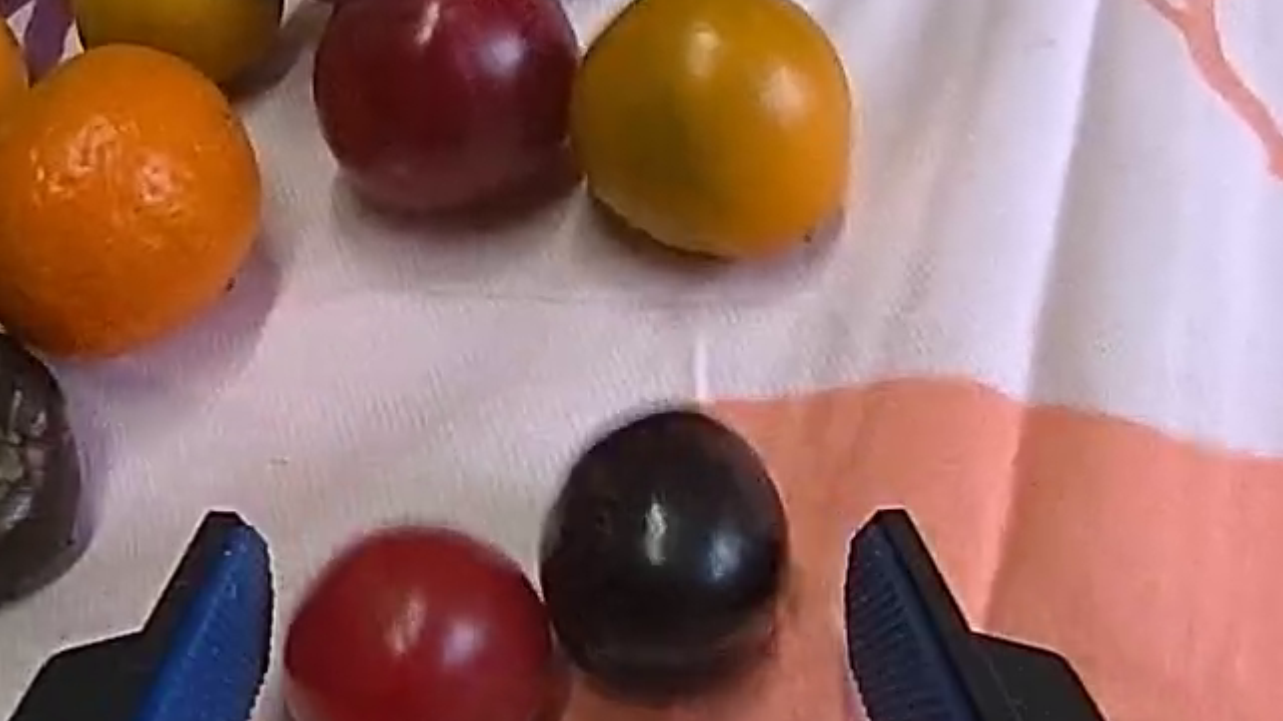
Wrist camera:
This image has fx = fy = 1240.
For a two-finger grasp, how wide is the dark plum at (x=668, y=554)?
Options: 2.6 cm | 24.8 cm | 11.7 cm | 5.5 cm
2.6 cm
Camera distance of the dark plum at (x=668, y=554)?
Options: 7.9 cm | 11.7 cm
11.7 cm
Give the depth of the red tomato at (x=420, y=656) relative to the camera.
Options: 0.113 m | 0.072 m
0.113 m
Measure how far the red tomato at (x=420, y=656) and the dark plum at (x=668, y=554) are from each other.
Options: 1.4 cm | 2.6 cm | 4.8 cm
2.6 cm
